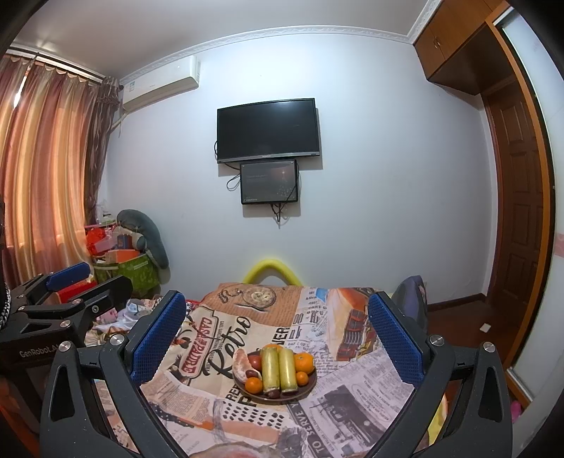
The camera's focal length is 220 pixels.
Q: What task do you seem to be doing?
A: Possibly reaching for or arranging fruit
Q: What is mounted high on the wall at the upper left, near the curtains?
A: It is a white air conditioner unit.
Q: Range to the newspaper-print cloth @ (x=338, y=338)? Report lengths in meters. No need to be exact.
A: roughly 0.6 m
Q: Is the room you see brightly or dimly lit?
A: The room is brightly lit, with a pale wall that shows up clearly.
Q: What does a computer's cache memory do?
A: It keeps frequently used data close to the processor so it can be reached quickly.
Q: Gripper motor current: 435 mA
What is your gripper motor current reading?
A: 435 mA
